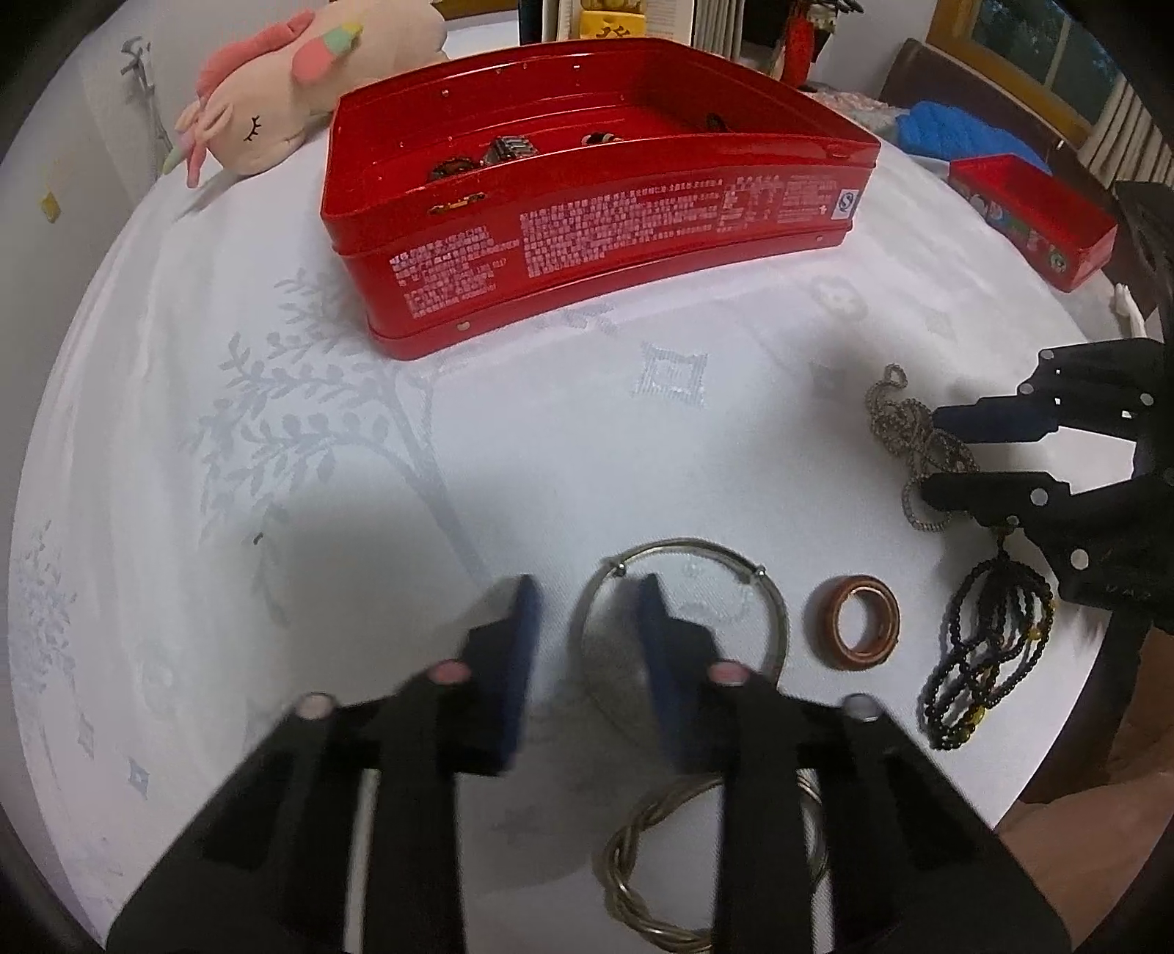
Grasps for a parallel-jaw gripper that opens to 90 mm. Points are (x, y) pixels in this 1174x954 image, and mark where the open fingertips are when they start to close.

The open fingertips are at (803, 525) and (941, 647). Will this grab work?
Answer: No

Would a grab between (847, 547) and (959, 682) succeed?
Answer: No

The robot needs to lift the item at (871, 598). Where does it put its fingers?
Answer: [[842, 545], [868, 703]]

